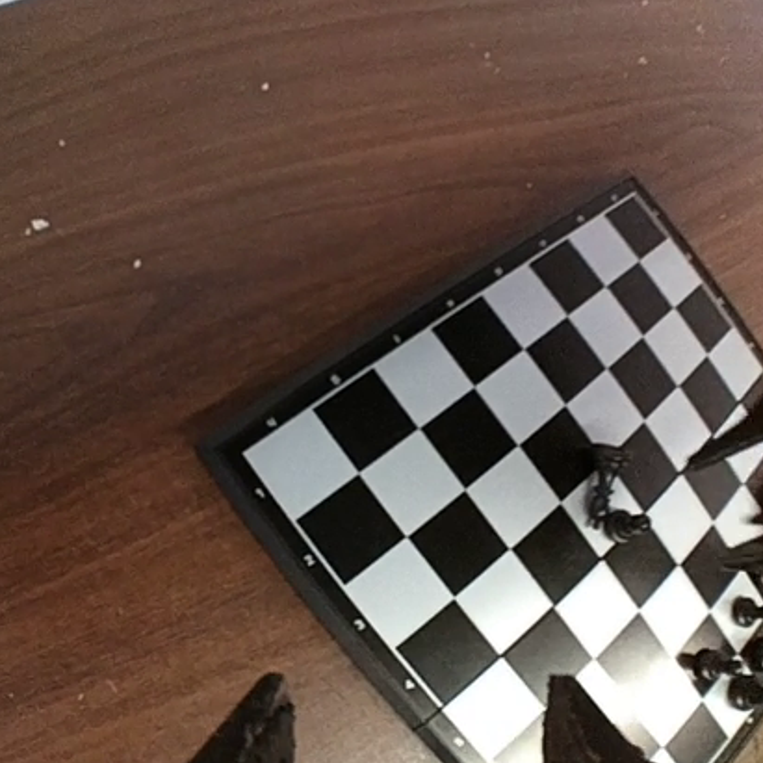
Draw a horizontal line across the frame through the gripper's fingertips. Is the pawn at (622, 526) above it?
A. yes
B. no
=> A.
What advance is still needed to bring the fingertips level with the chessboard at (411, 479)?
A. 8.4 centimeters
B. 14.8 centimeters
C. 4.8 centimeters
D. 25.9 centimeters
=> B.
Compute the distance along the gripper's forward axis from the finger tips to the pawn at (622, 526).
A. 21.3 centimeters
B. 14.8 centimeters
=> B.
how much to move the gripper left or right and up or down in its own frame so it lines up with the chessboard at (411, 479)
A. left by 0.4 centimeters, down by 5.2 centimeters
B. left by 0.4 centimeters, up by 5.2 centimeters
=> A.
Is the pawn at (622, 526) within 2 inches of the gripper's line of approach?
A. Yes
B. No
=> B.
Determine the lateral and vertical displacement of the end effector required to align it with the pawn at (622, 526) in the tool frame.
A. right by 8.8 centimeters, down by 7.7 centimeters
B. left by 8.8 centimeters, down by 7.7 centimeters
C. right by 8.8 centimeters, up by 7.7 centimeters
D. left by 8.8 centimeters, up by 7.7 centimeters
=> A.
